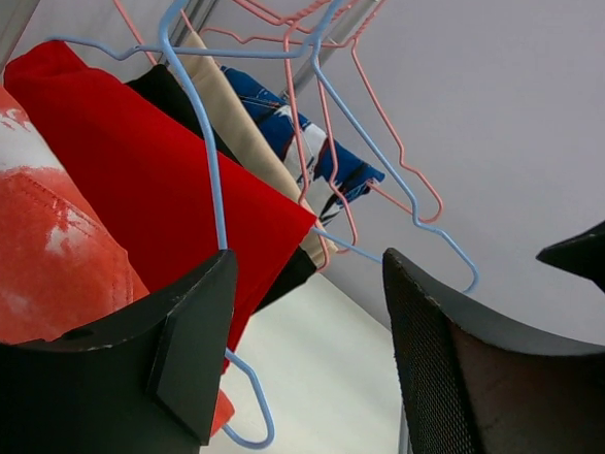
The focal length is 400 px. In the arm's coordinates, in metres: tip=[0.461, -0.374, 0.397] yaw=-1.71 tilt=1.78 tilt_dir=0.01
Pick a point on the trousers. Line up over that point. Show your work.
Trousers: at (40, 248)
Where the gripper would land: below the image
Error right in the image ≈ -0.096 m
Error up in the image ≈ 0.049 m
Image right, in the arm's axes = (cos(yaw), sin(yaw)) = (cos(-1.71), sin(-1.71)) = (-0.139, -0.990)
Image up, in the arm's axes = (-sin(yaw), cos(yaw)) = (0.990, -0.139)
Move = error right × image right + error up × image up = -0.096 × (-0.139, -0.990) + 0.049 × (0.990, -0.139) = (0.062, 0.088) m
Target = tip + move = (0.461, -0.374) + (0.062, 0.088) = (0.523, -0.286) m
Distance to move = √(0.062² + 0.088²) = 0.108 m
Already lined up (within 0.02 m)? 0.108 ≥ 0.02, so no
